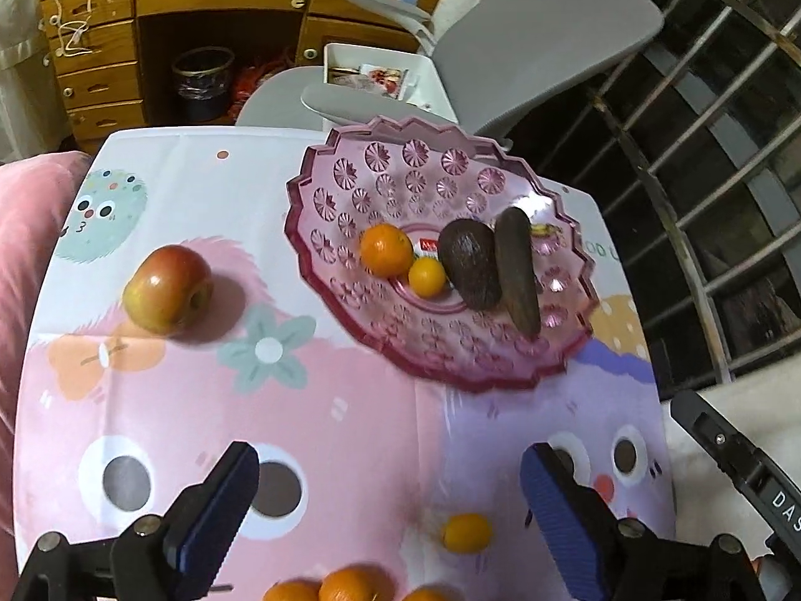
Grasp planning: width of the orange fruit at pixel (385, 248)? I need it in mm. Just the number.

44

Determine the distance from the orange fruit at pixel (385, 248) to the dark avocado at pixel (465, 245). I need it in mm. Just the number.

67

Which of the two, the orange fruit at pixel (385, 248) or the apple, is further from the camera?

orange fruit

